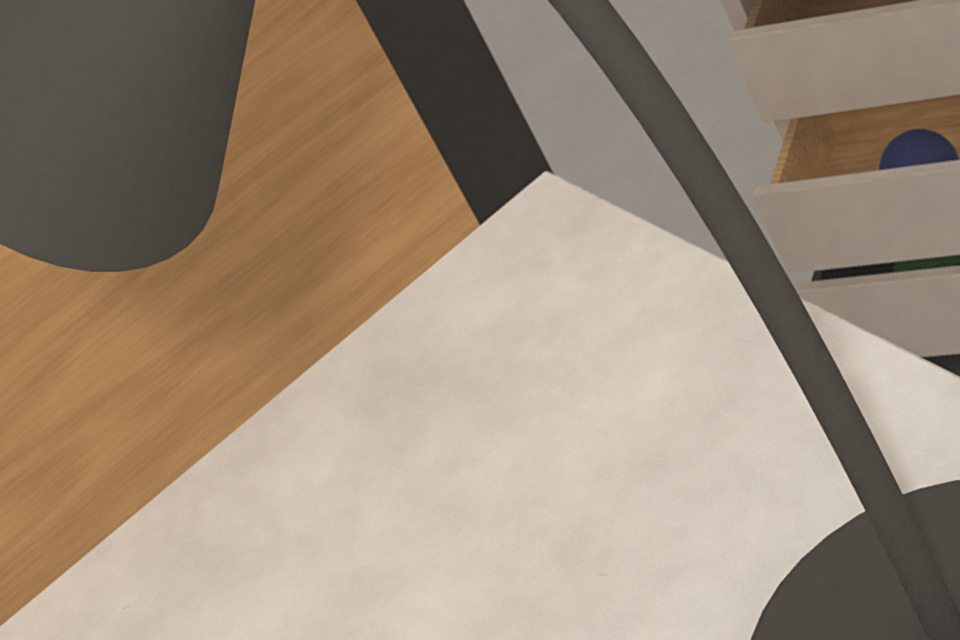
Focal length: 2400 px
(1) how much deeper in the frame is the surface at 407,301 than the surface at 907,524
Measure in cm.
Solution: Approx. 31.1 cm
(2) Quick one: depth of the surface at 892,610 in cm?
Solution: Approx. 75.6 cm
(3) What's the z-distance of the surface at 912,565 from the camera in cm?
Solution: Approx. 71.5 cm
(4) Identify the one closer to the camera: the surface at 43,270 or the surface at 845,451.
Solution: The surface at 845,451
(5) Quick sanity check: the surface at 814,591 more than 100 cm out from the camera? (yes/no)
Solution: No
